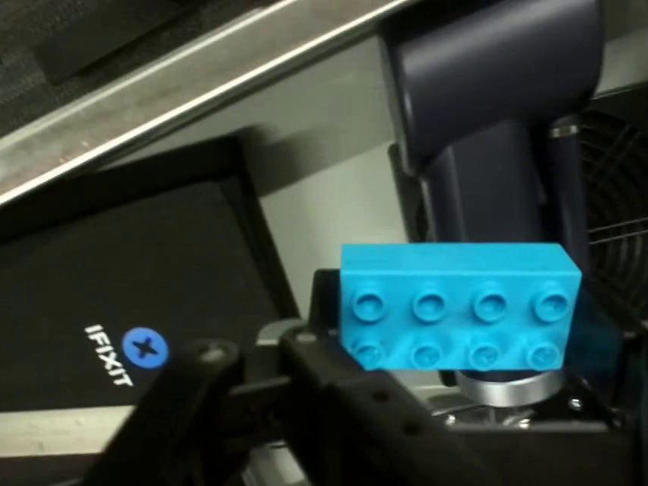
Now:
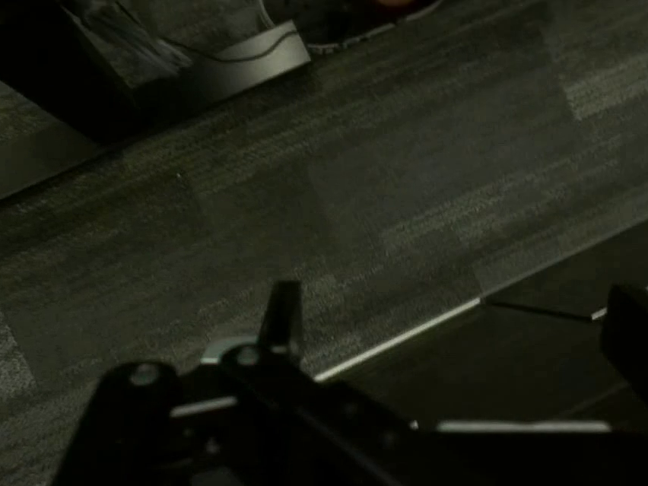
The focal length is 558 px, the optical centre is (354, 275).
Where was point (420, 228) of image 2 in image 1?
hidden
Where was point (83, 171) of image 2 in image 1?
[168, 27]
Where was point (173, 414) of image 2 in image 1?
on the gripper
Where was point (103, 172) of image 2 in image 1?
[185, 27]
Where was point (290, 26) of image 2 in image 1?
out of view
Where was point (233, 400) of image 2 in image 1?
on the gripper
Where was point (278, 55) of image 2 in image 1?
out of view
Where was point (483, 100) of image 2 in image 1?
out of view
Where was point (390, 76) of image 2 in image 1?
out of view
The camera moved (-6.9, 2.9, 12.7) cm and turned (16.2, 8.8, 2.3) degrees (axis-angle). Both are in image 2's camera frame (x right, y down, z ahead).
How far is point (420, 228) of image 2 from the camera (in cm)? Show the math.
In image 1: hidden, so can't triangulate
Depth by eye ≈ 105.9 cm
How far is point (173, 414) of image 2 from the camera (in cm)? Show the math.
In image 1: it moves with the camera, so can't triangulate
Depth by eye ≈ 10.0 cm
